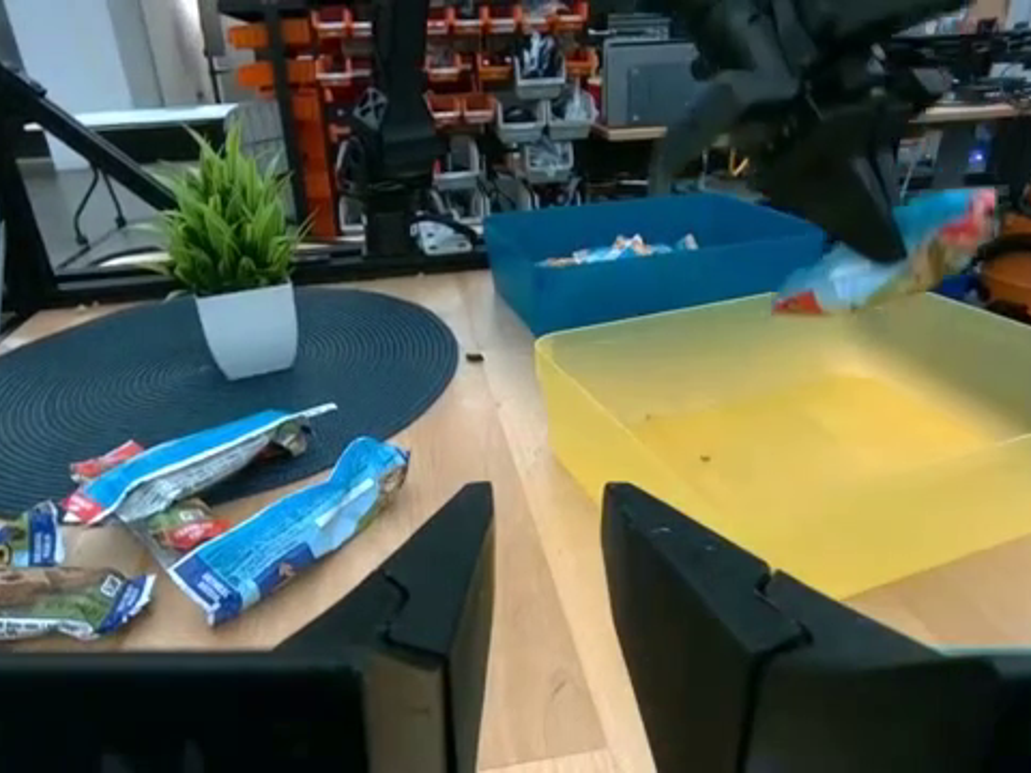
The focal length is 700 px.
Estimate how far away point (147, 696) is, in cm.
3.5
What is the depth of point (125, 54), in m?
4.696
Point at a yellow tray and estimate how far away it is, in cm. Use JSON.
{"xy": [881, 439], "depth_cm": 39.8}
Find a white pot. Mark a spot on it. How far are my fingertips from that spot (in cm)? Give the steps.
Where the fingertips would meet: at (550, 508), depth ≈ 10.9 cm
White pot: at (248, 318), depth ≈ 48.2 cm
Forward = object depth − fingertip depth = 48.2 − 10.9 = 37.3 cm
Right of the fingertips ≈ -17.4 cm
Down from the fingertips ≈ -6.8 cm
Total distance = √(forward² + right² + down²) = √(37.3² + (-17.4)² + (-6.8)²) = 41.7 cm
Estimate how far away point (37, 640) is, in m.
0.289
